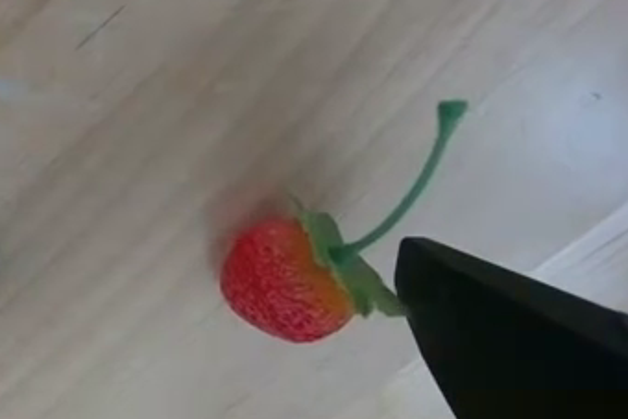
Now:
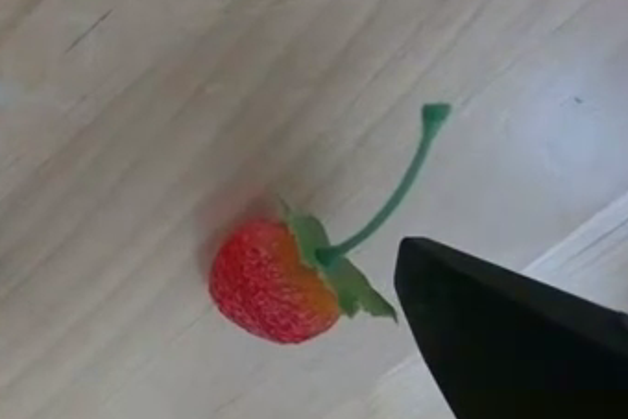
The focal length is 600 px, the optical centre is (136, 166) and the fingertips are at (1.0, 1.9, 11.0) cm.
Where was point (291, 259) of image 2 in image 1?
[304, 257]
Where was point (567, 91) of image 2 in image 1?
[585, 87]
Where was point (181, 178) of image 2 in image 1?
[192, 175]
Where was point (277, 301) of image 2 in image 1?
[290, 300]
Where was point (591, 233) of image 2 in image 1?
[607, 232]
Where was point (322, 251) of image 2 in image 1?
[335, 250]
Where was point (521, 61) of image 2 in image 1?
[538, 57]
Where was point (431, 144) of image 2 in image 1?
[448, 142]
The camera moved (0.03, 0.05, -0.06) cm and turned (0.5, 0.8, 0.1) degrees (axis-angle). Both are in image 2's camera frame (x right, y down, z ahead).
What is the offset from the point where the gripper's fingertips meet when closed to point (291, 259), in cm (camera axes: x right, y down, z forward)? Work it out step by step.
Match in image 1: (304, 257)
Lens distortion: small
With the camera's turn undone = (304, 257) rotated by (-0.5, -0.8, -0.1) degrees = (295, 262)
Parallax in x = 295 - 291 = 4 px, too small to triangulate
Estimated depth: about 10.6 cm
Right of the camera = (x - centre x) * depth / focal length = (291 - 136) * 10.6 / 600 = 2.7 cm
Down from the camera = (y - centre y) * depth / focal length = (259 - 166) * 10.6 / 600 = 1.6 cm
From the fingertips = (right, down, depth) - fingertips = (2.7, 1.6, 10.6) - (1.0, 1.9, 11.0) = (1.7, -0.3, -0.4) cm
If I closed now, would that point be between the fingertips? yes
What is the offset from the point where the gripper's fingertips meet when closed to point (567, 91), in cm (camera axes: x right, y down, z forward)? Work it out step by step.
Match in image 1: (585, 87)
Lens distortion: small
With the camera's turn undone = (585, 87) rotated by (-0.5, -0.8, -0.1) degrees = (571, 92)
Parallax in x = 571 - 567 = 4 px, too small to triangulate
Estimated depth: about 11.6 cm
Right of the camera: about 8.5 cm
Down from the camera: about -1.5 cm
From the fingertips = (right, down, depth) - fingertips = (8.5, -1.5, 11.6) - (1.0, 1.9, 11.0) = (7.5, -3.4, 0.6) cm
If I closed now, would that point be between the fingertips? no
